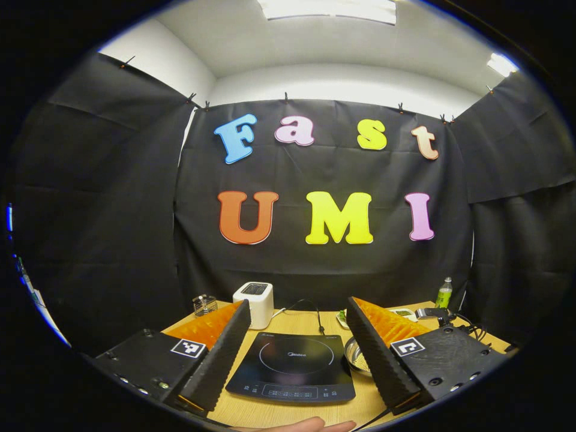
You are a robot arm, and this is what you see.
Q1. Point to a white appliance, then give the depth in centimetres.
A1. x=255, y=303, 56.7cm

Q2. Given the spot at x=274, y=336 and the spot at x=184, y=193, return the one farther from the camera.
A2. spot at x=184, y=193

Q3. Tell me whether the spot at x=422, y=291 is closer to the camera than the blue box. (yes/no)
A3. Not found.

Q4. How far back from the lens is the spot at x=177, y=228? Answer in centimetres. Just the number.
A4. 89.8

